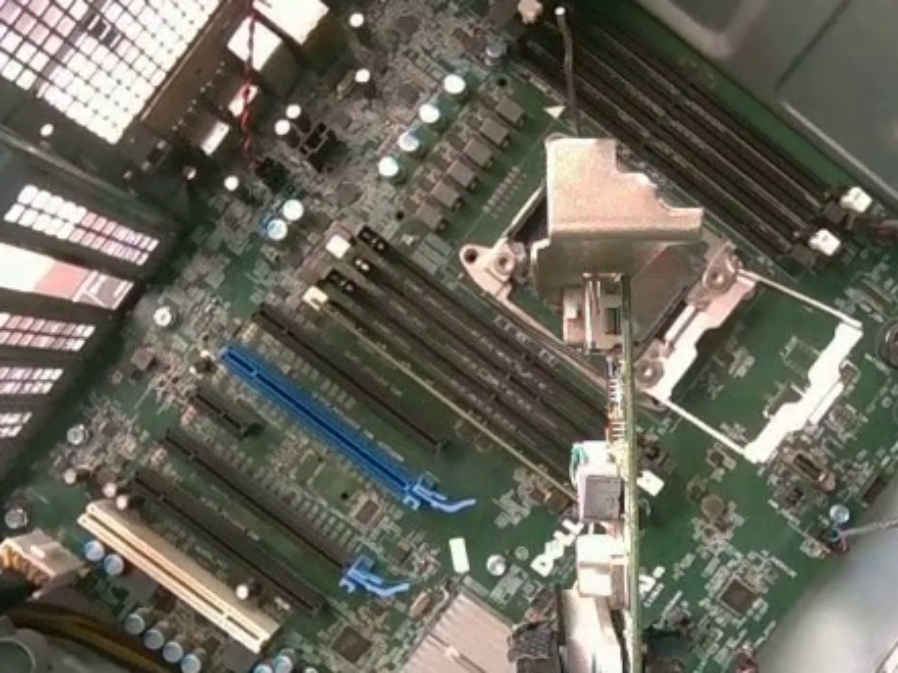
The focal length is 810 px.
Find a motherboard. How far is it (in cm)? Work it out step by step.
Pixel: (307, 484)
Endpoints: (206, 207), (804, 590)
Apparent size = √((804 − 206)² + (590 − 207)²) = 710 px
True size ≈ 28.6 cm
Depth = focal length × true size ÷ apparent size = 810 × 28.6 ÷ 710 = 32.6 cm
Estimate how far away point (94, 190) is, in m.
0.252
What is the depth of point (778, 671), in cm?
34.7
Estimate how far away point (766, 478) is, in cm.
32.7
